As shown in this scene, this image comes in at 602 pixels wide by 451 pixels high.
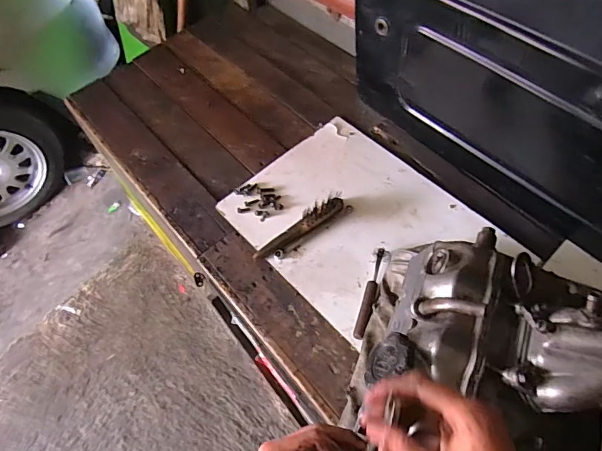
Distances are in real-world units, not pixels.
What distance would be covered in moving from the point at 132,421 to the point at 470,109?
1255 millimetres

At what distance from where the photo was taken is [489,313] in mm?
429

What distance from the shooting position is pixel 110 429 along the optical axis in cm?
127.4

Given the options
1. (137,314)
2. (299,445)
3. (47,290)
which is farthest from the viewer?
(47,290)

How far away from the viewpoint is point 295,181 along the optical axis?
2.954 feet

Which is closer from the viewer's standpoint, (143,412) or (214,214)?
(214,214)

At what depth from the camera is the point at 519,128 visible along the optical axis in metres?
0.881

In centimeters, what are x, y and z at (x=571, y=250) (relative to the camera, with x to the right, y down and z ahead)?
(49.0, 4.5, 77.9)

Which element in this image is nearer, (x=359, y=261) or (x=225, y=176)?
(x=359, y=261)

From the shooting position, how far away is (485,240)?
21.22 inches

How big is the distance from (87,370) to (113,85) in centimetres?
88.8

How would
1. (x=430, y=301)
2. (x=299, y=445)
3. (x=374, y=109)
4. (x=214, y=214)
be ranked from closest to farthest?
(x=299, y=445), (x=430, y=301), (x=214, y=214), (x=374, y=109)

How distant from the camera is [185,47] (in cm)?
113.8

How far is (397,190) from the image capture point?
87.3cm

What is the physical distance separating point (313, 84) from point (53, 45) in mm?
1055

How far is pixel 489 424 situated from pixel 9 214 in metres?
1.945

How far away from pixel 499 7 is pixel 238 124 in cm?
58.0

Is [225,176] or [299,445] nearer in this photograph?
[299,445]

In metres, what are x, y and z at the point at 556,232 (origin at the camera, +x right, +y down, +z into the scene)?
(0.477, 0.013, 0.805)

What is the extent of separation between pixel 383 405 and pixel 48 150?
1.793 metres

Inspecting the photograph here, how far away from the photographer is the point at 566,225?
791 mm

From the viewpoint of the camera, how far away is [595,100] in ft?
1.971

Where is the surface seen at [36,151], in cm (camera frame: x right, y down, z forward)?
(-102.5, -28.7, 167.2)
